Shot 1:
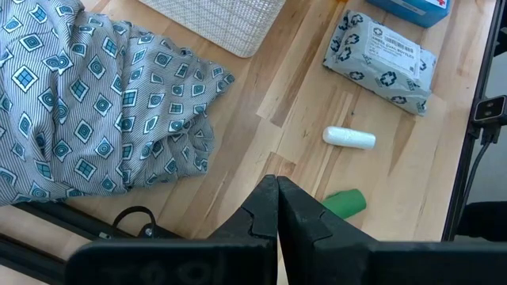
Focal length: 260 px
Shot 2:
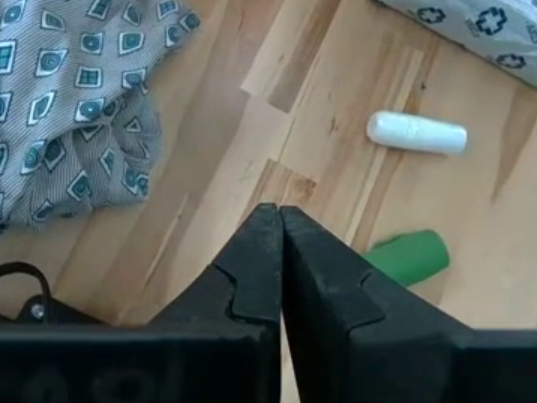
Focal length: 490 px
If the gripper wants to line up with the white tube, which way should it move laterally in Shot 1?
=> right
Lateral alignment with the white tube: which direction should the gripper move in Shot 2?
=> right
